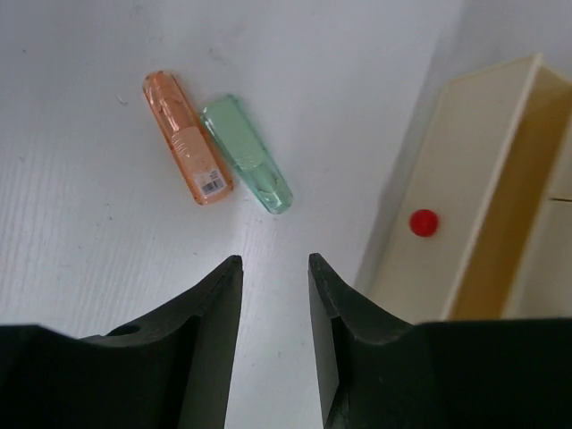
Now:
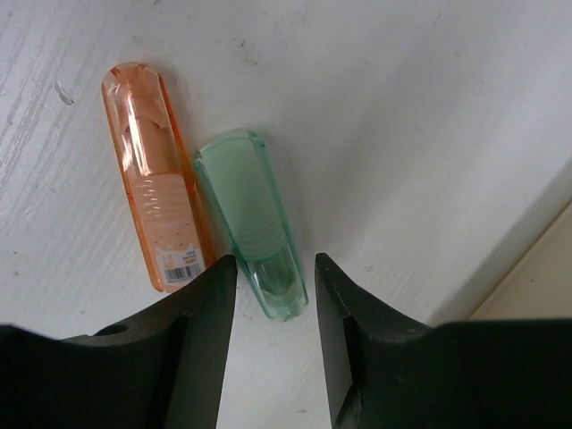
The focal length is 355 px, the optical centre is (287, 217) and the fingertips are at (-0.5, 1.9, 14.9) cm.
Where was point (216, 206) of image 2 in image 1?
[220, 141]
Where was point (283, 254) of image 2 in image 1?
[266, 165]
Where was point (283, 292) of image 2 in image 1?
[273, 189]
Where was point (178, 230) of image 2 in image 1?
[202, 159]
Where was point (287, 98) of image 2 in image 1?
[243, 73]
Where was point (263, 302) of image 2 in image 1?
[262, 199]
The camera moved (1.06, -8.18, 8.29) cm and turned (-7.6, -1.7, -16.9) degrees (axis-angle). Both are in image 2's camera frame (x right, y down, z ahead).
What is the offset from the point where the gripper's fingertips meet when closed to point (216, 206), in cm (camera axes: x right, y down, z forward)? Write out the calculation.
In image 1: (220, 141)
Lens distortion: small
With the camera's turn undone = (220, 141) rotated by (7.6, 1.7, 16.9) degrees = (261, 76)
Shift in y = 76 − 206 = -130 px
Pixels from centre = 76 − 217 = -141 px
Depth = (focal length × move down − pixels from centre × move ahead) / shift = (355 × (-8.18) − (-141) × 8.29) / (-130) = (-2903.9 − (-1168.89)) / (-130) = -1735.01 / (-130) = 13.3 cm
Right of the camera = (x − centre x) × depth / focal length = (216 − 287) × 13.3 / 355 = -2.7 cm
Down from the camera = (y − centre y) × depth / focal length = (206 − 217) × 13.3 / 355 = -0.4 cm
Offset = (right, down, depth) − fingertips = (-2.7, -0.4, 13.3) − (-0.5, 1.9, 14.9) = (-2.2, -2.3, -1.6) cm
Between the fingers? no
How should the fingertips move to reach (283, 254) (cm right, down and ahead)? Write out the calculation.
In image 1: (266, 165)
Lens distortion: small
With the camera's turn undone = (266, 165) rotated by (7.6, 1.7, 16.9) degrees = (299, 114)
Shift in y = 114 − 254 = -140 px
Pixels from centre = 114 − 217 = -103 px
Depth = (focal length × move down − pixels from centre × move ahead) / shift = (355 × (-8.18) − (-103) × 8.29) / (-140) = (-2903.9 − (-853.87)) / (-140) = -2050.03 / (-140) = 14.6 cm
Right of the camera = (x − centre x) × depth / focal length = (283 − 287) × 14.6 / 355 = -0.2 cm
Down from the camera = (y − centre y) × depth / focal length = (254 − 217) × 14.6 / 355 = 1.5 cm
Offset = (right, down, depth) − fingertips = (-0.2, 1.5, 14.6) − (-0.5, 1.9, 14.9) = (0.3, -0.4, -0.3) cm
Between the fingers? yes
